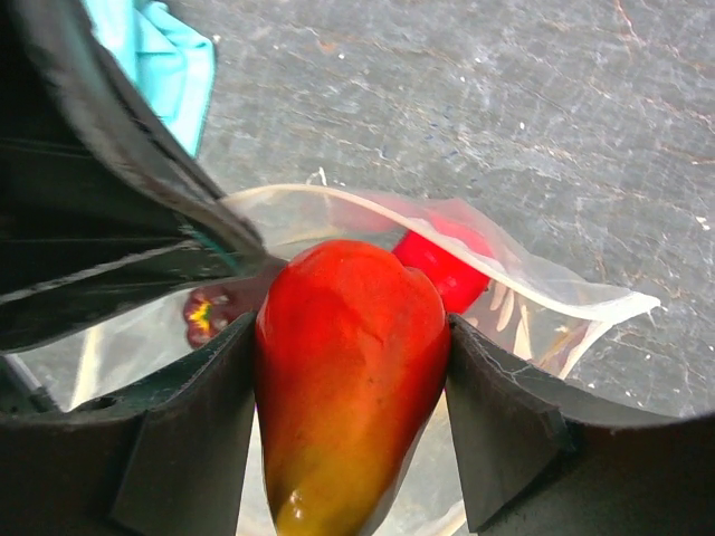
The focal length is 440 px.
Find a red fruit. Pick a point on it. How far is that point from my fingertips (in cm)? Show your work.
Where the fingertips would meet: at (352, 318), depth ≈ 14.9 cm
Red fruit: at (353, 329), depth ≈ 10.7 cm
Forward = object depth − fingertip depth = 10.7 − 14.9 = -4.2 cm
Right of the fingertips ≈ 0.1 cm
Down from the fingertips ≈ -0.2 cm
Straight-line distance = √(forward² + right² + down²) = √((-4.2)² + 0.1² + (-0.2)²) = 4.2 cm
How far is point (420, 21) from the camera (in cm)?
42.8
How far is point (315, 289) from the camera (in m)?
0.114
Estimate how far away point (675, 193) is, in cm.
35.5
